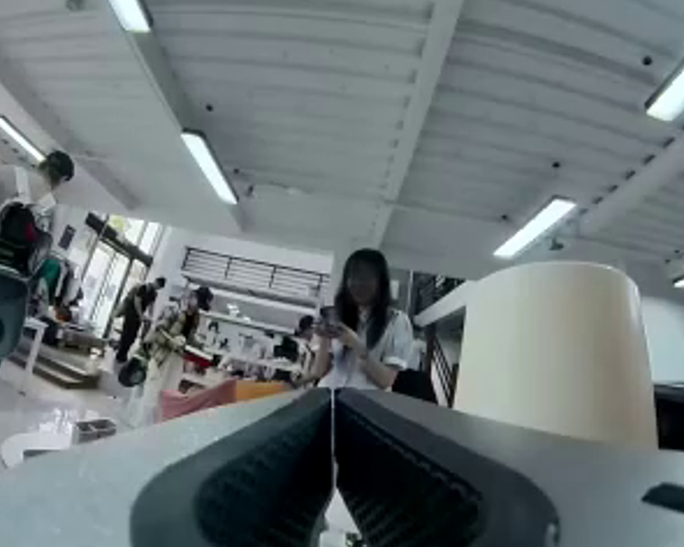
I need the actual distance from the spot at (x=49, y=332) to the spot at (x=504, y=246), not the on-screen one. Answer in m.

6.86 meters

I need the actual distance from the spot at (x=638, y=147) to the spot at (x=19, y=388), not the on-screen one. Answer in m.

6.22 meters

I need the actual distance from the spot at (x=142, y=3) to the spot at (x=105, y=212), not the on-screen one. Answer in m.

5.03 meters

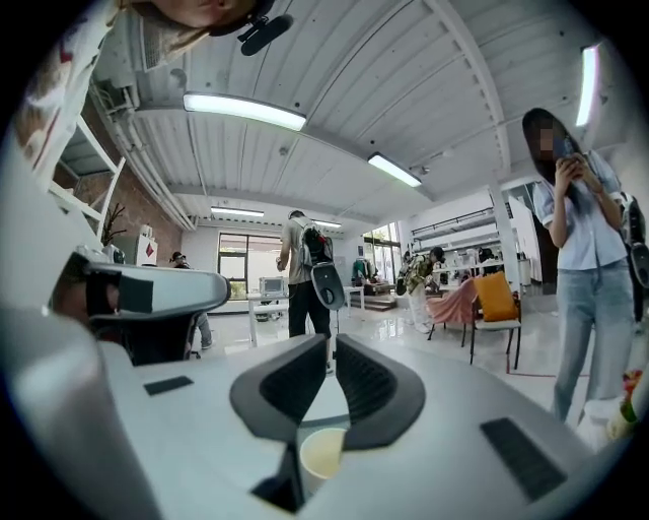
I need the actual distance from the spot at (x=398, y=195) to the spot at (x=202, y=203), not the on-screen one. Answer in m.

4.91 meters

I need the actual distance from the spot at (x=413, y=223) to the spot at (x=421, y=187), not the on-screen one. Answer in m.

4.09 meters

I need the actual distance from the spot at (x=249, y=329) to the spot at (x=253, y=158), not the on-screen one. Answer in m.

3.30 meters

